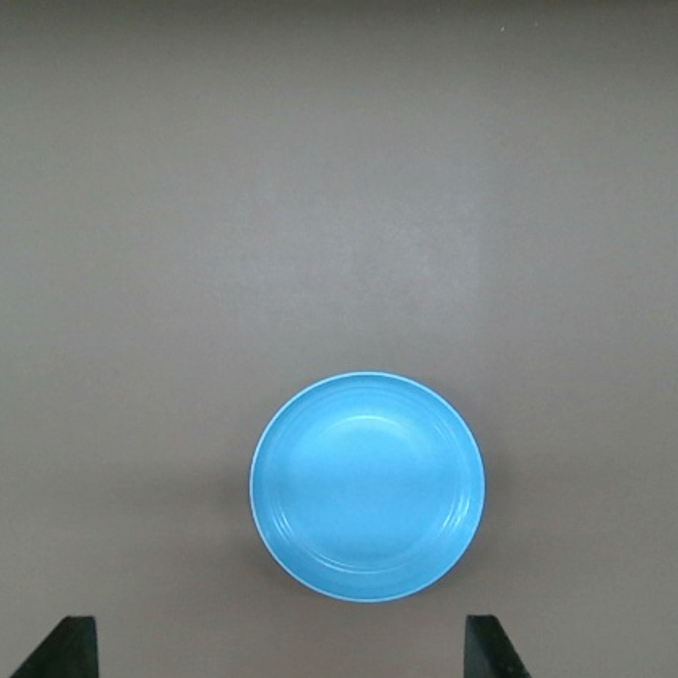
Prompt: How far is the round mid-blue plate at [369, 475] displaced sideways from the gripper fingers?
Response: 5.0 cm right

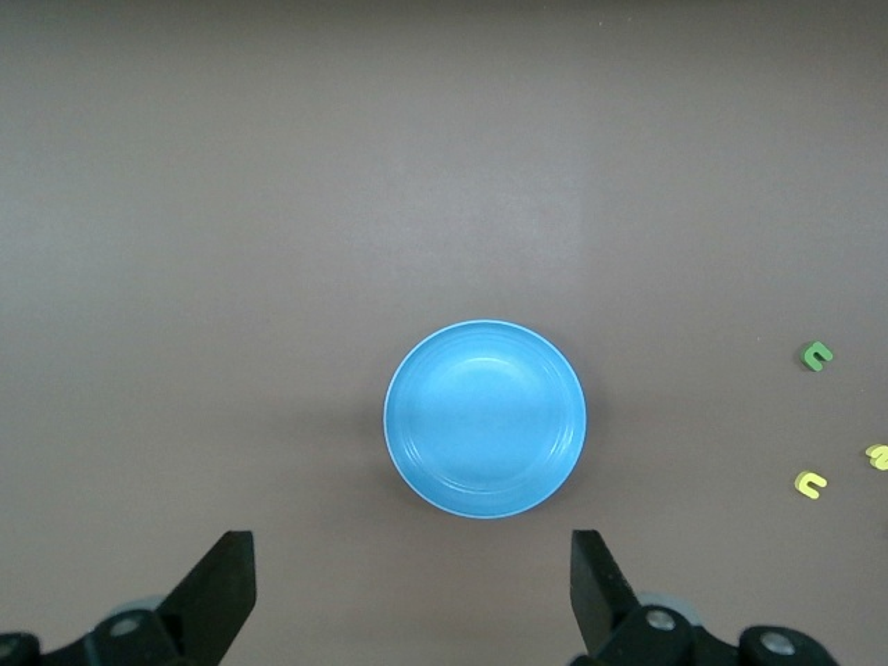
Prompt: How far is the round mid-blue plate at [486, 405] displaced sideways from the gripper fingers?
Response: 4.8 cm right

